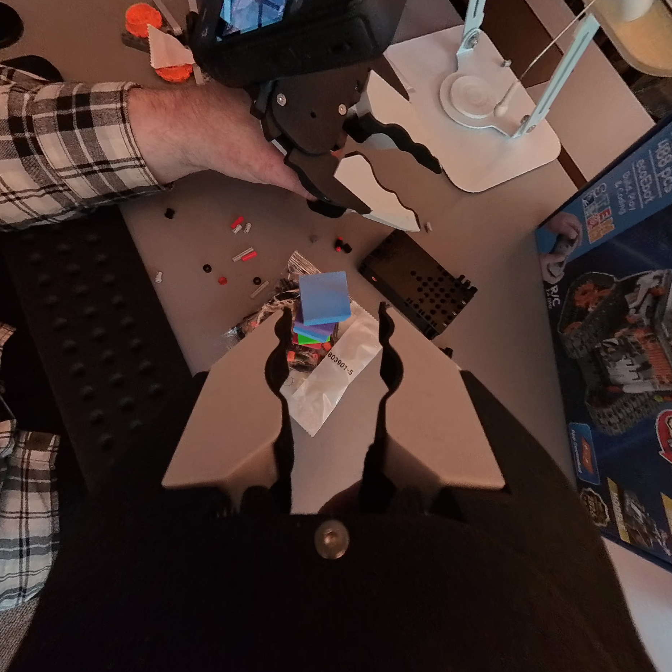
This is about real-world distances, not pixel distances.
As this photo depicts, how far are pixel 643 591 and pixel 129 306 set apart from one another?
0.543 metres

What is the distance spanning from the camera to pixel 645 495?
223 millimetres

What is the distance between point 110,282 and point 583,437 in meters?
0.460

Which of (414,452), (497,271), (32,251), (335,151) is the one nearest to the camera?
(414,452)

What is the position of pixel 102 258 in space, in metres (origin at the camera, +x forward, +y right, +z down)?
(0.261, -0.211, -0.070)

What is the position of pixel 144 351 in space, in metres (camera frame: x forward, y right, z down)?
(0.250, -0.166, 0.012)

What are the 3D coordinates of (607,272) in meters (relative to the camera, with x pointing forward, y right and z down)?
(0.256, 0.236, -0.056)

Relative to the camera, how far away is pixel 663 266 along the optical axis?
0.212 metres

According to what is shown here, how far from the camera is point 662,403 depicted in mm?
212

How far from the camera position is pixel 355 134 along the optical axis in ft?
0.775

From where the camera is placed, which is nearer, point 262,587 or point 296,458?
point 262,587

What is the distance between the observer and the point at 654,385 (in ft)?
0.712

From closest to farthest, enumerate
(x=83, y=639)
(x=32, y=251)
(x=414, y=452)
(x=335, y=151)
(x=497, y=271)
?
(x=83, y=639) → (x=414, y=452) → (x=335, y=151) → (x=32, y=251) → (x=497, y=271)

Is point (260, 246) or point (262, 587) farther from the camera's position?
point (260, 246)

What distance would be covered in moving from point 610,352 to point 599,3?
25.3cm

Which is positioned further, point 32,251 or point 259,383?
point 32,251

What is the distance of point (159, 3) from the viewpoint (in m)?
0.340

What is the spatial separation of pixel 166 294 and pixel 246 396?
0.816ft

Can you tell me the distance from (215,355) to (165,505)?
0.763 feet

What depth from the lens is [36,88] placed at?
0.205 metres

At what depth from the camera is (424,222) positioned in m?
0.333

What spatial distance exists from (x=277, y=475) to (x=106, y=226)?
308 millimetres

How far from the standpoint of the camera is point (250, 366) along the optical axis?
93 millimetres
